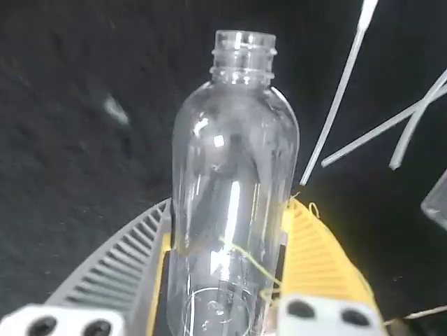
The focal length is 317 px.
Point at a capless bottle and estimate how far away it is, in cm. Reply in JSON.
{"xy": [235, 133], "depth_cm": 11.0}
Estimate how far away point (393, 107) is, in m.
0.16
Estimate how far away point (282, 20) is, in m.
0.15
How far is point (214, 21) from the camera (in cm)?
14.9
